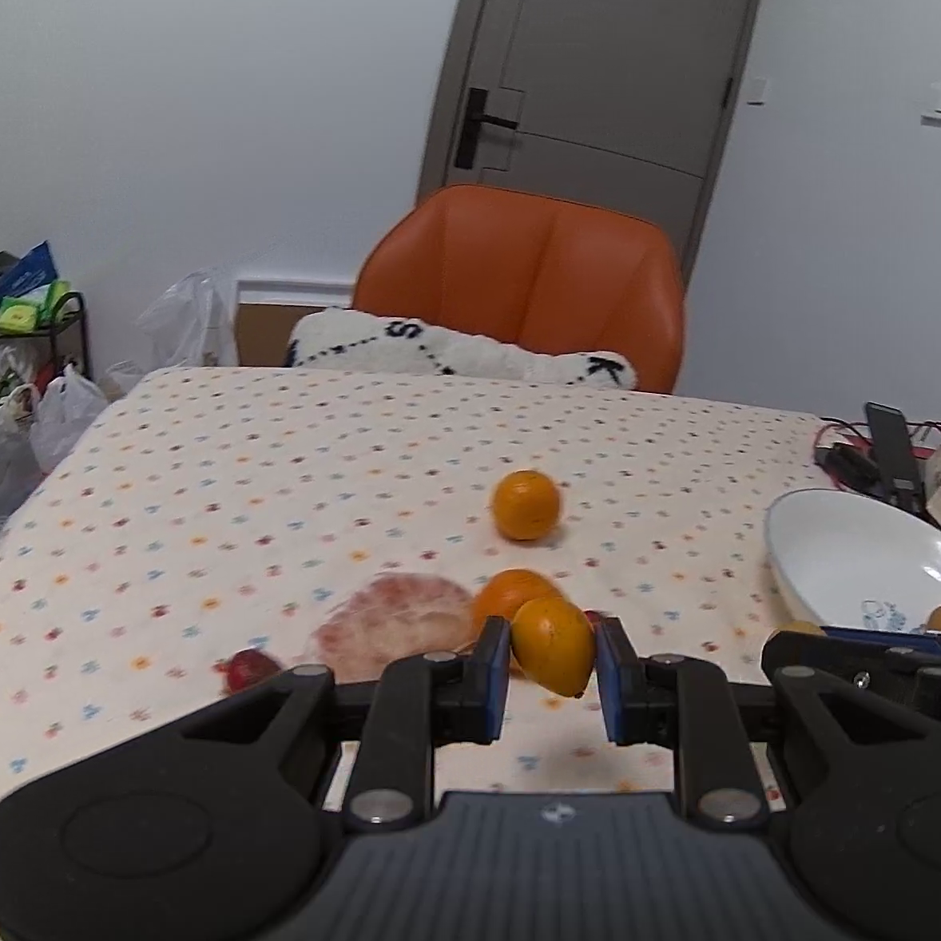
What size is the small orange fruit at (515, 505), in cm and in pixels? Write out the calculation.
Physical size ~ 3.8 cm
Edge pixels: (490, 505), (561, 505)
Size in the image = 561 - 490 = 71 px
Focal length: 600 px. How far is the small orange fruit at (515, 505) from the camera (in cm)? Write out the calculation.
Distance from the camera = focal length * physical size / size in the image = 600 * 3.8 / 71 = 32.1 cm
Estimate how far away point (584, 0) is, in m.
1.253
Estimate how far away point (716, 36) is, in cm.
138.7
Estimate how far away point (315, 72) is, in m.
1.196
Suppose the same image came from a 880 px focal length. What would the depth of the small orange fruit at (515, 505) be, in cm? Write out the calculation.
Distance from the camera = focal length * physical size / size in the image = 880 * 3.8 / 71 = 47.1 cm
